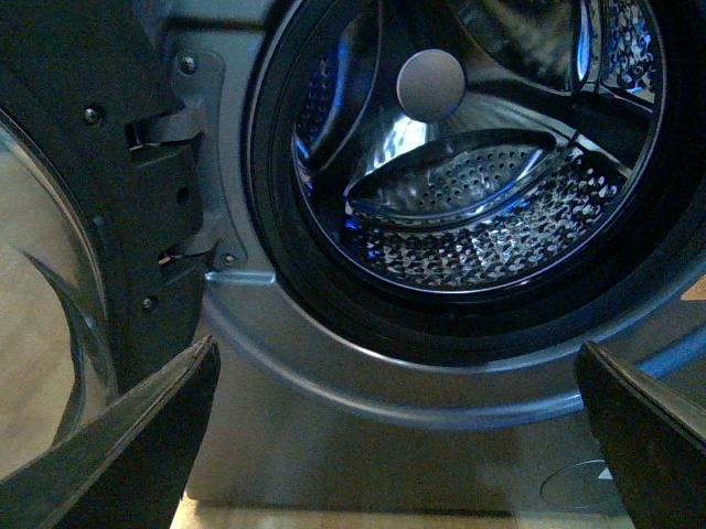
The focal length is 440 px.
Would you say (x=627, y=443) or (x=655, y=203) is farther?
(x=655, y=203)

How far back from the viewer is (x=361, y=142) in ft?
2.437

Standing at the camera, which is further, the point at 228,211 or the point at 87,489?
the point at 228,211

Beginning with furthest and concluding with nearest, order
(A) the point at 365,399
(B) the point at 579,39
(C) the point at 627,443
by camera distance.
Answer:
(B) the point at 579,39, (A) the point at 365,399, (C) the point at 627,443

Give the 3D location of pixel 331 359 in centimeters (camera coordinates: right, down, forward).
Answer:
(-2.0, 8.4, 41.4)

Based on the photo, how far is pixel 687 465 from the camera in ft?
0.225

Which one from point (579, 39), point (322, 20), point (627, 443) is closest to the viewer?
point (627, 443)

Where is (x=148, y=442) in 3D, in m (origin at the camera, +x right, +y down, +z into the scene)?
(-0.033, 0.028, 0.070)

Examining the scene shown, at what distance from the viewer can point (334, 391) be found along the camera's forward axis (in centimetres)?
43.2

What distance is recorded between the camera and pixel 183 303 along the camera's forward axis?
12.44 inches

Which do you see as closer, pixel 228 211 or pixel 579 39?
pixel 228 211

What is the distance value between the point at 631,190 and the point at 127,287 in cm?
41.4

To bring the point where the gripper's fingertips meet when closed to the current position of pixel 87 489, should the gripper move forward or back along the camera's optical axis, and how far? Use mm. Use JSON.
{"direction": "back", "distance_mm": 44}

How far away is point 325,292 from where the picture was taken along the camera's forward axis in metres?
0.388

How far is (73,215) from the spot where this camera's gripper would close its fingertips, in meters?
0.190

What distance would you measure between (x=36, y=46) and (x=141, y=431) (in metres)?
0.198

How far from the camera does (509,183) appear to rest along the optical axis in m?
0.778

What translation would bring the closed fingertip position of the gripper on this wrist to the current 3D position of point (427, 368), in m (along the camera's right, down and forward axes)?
(0.061, 0.075, 0.318)

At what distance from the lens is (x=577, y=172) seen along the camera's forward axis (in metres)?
0.708

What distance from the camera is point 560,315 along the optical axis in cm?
40.8

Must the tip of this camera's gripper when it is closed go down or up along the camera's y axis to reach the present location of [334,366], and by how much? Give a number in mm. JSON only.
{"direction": "down", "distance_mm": 72}

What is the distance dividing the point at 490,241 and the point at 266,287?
1.299 ft

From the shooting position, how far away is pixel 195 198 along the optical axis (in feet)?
0.989

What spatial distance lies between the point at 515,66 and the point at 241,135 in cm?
54.6

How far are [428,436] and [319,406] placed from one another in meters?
0.124

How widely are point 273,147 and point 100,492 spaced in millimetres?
274

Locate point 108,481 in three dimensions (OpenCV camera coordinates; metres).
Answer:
(-0.034, 0.030, 0.062)
